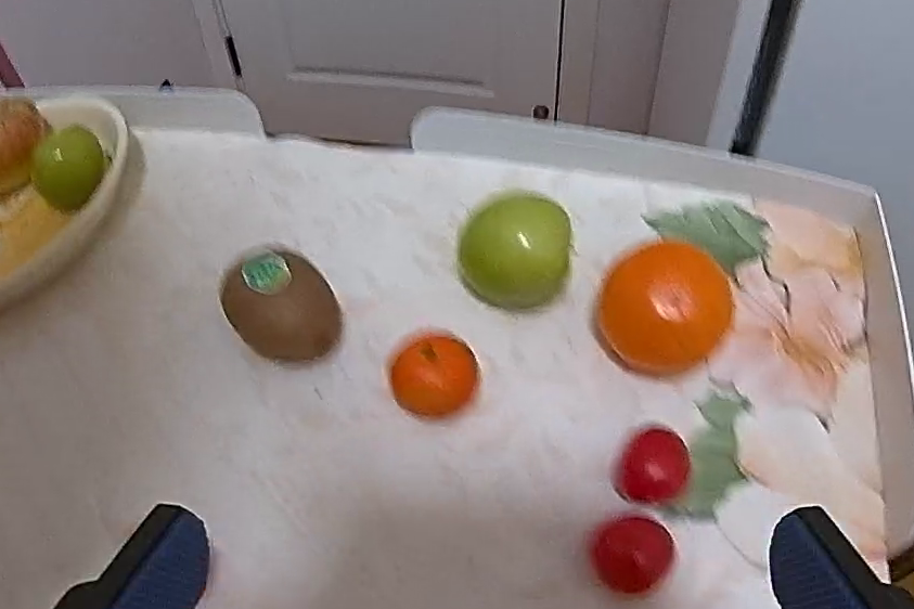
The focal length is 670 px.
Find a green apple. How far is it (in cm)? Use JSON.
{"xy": [516, 243], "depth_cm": 29.3}
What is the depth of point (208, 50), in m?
1.36
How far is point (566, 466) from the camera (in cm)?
27.4
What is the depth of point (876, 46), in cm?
32.4
